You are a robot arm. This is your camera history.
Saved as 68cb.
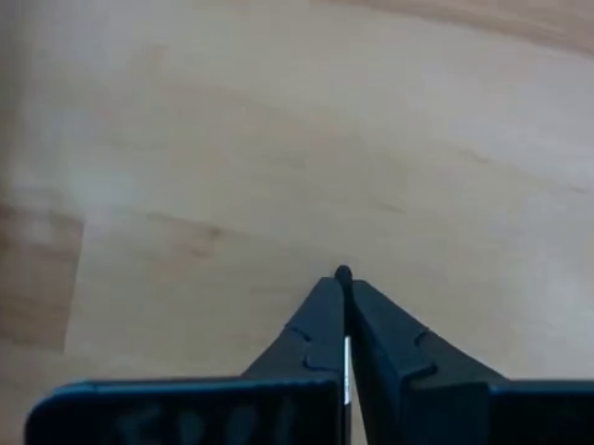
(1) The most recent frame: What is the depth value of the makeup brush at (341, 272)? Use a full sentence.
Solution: The distance between the lens and the makeup brush at (341, 272) is 10.7 centimetres.
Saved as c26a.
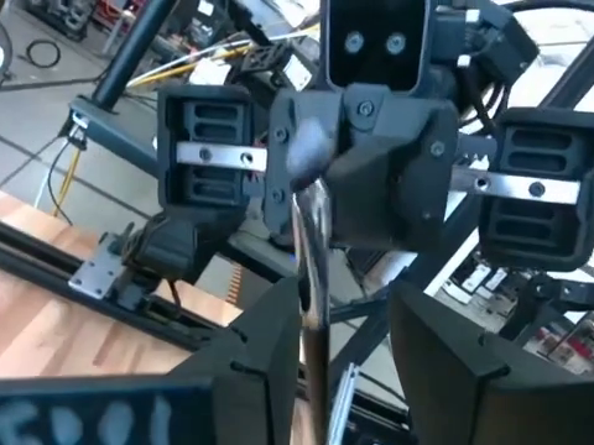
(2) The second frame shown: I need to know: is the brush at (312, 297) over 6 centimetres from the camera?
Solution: yes
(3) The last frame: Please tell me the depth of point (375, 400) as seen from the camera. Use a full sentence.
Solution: The estimated depth of point (375, 400) from the camera is 79.8 centimetres.
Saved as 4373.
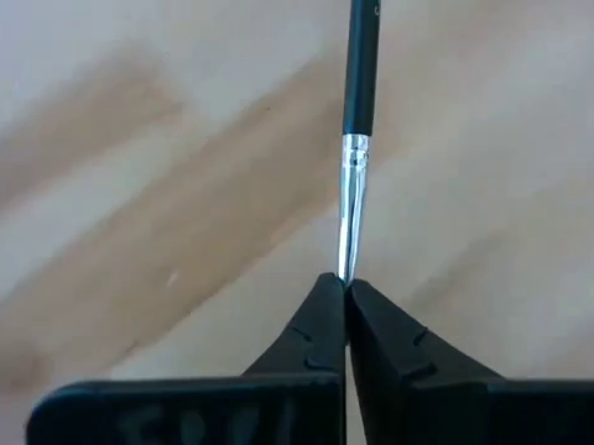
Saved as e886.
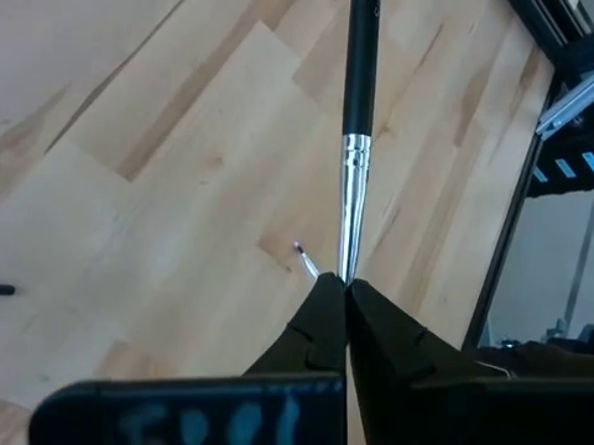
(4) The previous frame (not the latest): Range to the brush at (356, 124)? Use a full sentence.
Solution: The distance from the camera to the brush at (356, 124) is 10.4 centimetres.
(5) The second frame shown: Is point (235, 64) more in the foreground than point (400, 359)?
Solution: no
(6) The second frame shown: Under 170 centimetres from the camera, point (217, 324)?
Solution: yes
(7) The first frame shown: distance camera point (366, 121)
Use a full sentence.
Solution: Point (366, 121) sits 10.4 centimetres from the camera.
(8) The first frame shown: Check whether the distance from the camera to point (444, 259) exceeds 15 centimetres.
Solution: no
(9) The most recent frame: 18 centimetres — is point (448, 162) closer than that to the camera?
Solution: no
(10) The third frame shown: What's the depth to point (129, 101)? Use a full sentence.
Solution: As far as I can tell, point (129, 101) is 13.4 centimetres from the camera.
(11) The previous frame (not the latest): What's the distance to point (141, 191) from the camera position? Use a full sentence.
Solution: Measured from the camera, point (141, 191) is 13.4 centimetres away.
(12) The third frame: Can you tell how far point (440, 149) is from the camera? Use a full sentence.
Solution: The camera depth at point (440, 149) is 13.5 centimetres.
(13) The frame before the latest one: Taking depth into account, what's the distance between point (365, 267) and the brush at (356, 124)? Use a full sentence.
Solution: Taking depth into account, point (365, 267) and the brush at (356, 124) are 5.1 centimetres apart.
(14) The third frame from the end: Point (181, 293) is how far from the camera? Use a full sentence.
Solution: The camera depth at point (181, 293) is 72.5 centimetres.
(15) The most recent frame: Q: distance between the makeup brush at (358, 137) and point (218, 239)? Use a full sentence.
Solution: The vector from the makeup brush at (358, 137) to point (218, 239) has a length of 18.2 centimetres.
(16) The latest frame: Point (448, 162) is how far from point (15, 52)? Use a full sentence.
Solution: The actual distance between point (15, 52) and point (448, 162) is close to 34.9 centimetres.
